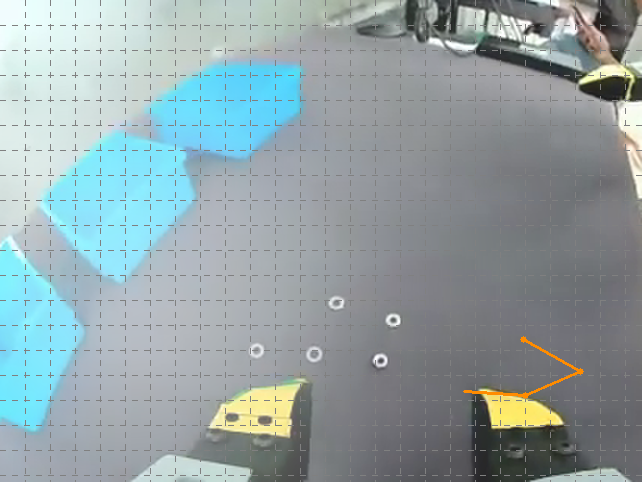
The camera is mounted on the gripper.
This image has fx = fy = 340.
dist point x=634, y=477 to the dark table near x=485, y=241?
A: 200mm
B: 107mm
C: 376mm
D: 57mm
A
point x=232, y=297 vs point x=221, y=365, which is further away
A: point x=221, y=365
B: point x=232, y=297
B
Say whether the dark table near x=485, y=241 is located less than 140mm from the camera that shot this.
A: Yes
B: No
B
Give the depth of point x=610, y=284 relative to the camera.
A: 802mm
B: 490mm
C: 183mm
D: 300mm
C
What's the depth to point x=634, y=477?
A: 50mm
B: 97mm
B
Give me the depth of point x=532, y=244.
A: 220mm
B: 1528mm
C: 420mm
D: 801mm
A
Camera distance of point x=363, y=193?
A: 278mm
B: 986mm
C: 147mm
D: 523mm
A
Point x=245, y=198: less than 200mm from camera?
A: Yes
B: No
B
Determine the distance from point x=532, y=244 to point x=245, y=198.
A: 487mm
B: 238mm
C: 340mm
B
